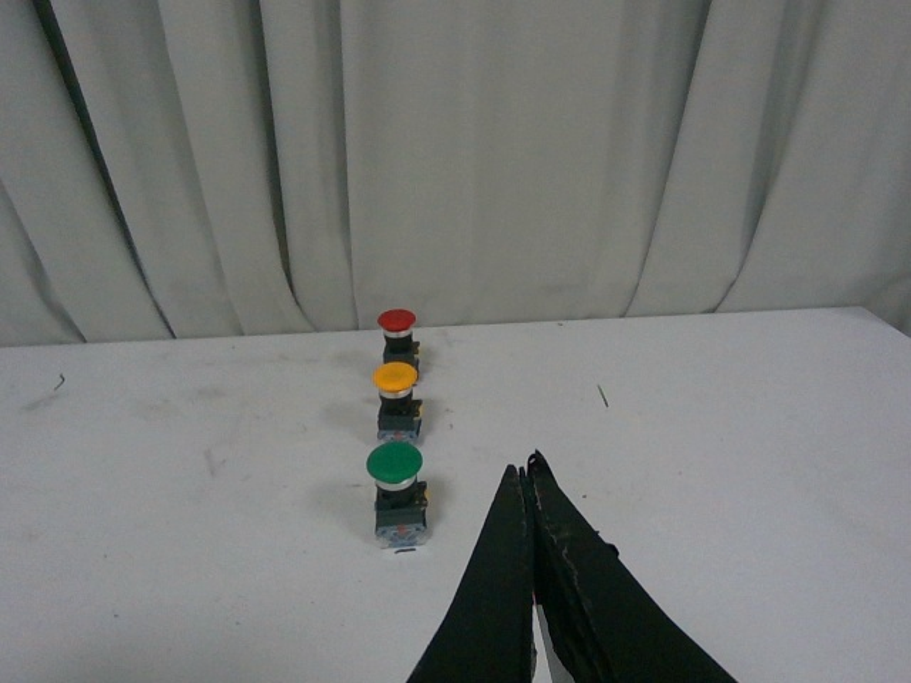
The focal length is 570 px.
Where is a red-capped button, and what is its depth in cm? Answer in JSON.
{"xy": [400, 319], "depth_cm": 56.6}
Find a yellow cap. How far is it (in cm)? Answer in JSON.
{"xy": [393, 377], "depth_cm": 47.8}
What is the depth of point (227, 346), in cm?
68.0
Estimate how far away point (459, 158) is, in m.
0.58
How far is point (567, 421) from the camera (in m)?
0.54
